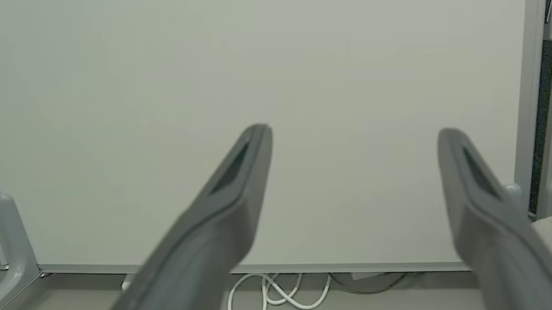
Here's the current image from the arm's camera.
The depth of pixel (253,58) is 0.687 metres.
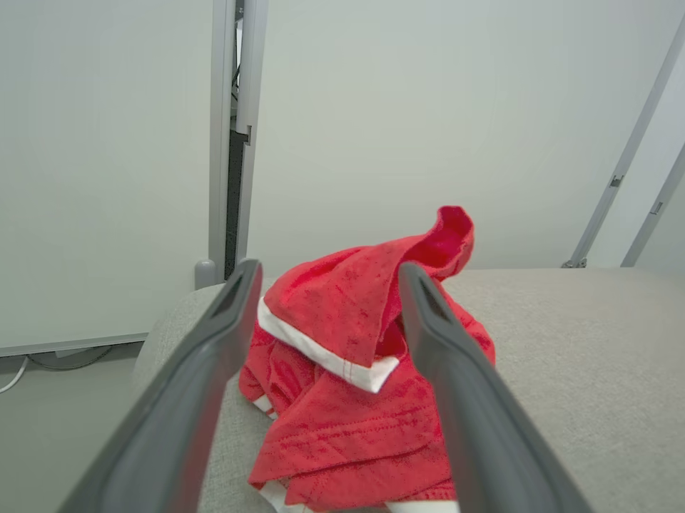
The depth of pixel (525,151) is 0.829 metres.
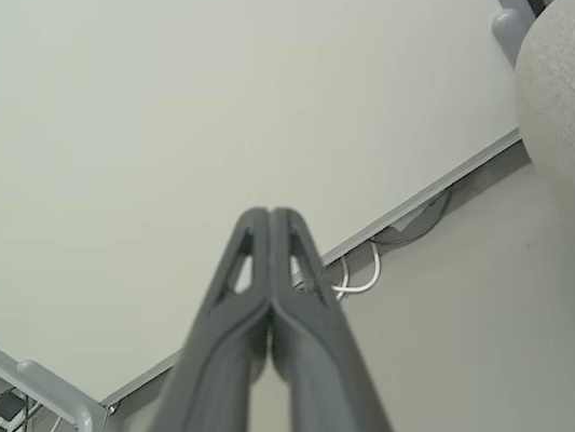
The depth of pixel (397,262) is 0.859 metres.
